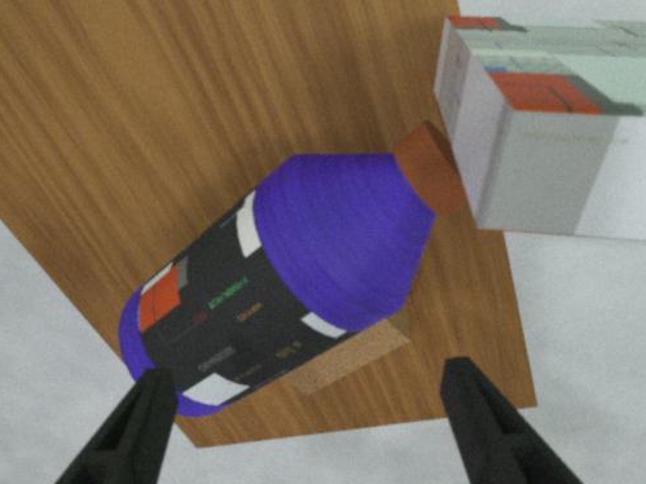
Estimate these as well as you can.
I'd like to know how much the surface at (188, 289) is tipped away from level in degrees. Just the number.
52
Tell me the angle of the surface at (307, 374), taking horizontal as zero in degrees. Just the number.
0
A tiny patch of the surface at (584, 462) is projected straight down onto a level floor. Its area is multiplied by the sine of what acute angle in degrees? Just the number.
90
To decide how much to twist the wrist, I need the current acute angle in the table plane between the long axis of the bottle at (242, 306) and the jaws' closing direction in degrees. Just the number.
43
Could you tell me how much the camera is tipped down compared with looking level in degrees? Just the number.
56
